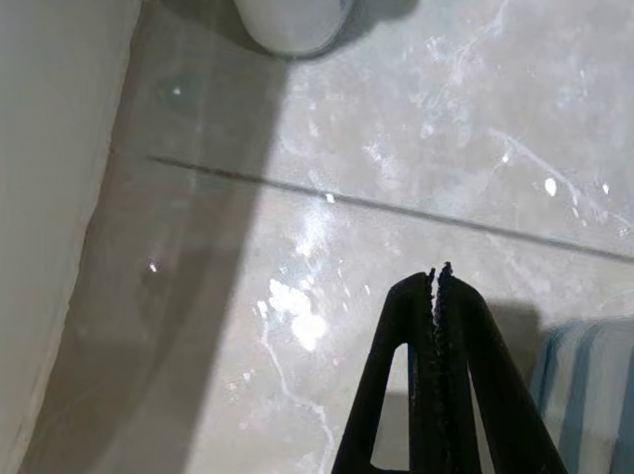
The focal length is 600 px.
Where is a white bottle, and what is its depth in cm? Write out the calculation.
Location: (292, 17)
Edges: (242, 22), (343, 22)
Size in the image = 343 - 242 = 101 px
True size: about 5.4 cm
Distance = focal length * true size / size in the image = 600 * 5.4 / 101 = 32.1 cm
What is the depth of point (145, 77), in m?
0.339
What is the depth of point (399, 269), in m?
0.322
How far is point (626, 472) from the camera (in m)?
0.156
